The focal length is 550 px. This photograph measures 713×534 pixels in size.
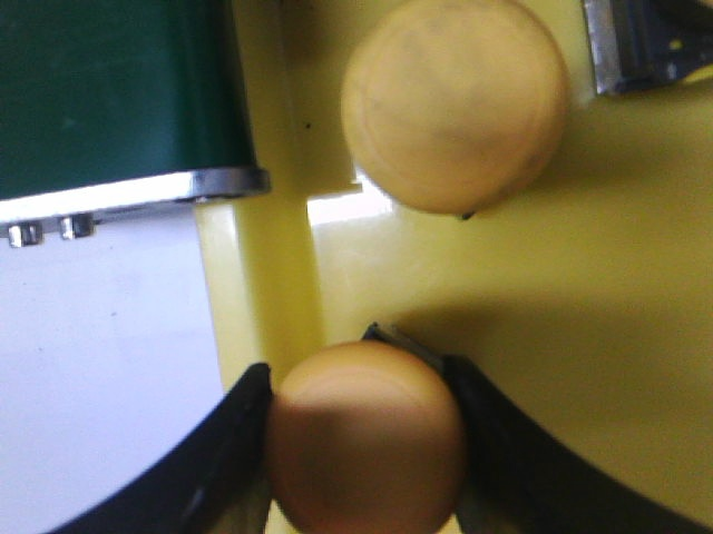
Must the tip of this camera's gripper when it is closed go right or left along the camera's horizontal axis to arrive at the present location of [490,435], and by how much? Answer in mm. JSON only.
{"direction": "right", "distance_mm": 18}

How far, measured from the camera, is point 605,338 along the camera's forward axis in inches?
6.56

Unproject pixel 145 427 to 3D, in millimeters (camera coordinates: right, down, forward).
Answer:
(-74, 62, 197)

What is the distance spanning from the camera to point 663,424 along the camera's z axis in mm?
166

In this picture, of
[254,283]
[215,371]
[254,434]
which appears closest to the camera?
[254,434]

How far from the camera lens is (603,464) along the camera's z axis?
171mm

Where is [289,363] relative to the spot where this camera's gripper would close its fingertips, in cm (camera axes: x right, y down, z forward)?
(-2.2, 0.1, 4.9)

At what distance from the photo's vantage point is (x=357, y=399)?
3.60 inches

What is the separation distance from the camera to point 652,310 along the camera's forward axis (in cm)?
16.3

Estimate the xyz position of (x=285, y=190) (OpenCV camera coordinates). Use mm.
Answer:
(-21, -20, 172)

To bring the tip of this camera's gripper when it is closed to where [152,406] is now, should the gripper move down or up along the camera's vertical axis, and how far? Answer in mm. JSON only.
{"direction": "down", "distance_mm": 22}

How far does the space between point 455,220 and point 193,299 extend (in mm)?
93

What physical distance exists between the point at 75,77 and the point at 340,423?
87mm

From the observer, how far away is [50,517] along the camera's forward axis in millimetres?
208

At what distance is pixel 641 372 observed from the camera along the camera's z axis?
0.17 meters

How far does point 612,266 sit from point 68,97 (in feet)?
0.49

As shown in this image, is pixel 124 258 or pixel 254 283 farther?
pixel 124 258

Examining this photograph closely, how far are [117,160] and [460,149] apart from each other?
6.9 centimetres

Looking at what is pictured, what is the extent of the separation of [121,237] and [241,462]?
13.4 centimetres

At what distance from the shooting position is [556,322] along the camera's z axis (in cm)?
16.8

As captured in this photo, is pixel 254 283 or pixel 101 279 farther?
pixel 101 279

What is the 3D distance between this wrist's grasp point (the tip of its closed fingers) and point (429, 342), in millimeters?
63

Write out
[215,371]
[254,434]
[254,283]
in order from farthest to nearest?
[215,371]
[254,283]
[254,434]

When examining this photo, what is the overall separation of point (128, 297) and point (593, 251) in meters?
0.15

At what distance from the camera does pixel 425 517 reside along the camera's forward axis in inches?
3.43

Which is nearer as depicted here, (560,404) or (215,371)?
(560,404)

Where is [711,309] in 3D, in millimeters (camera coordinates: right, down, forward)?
(104, 16, 160)
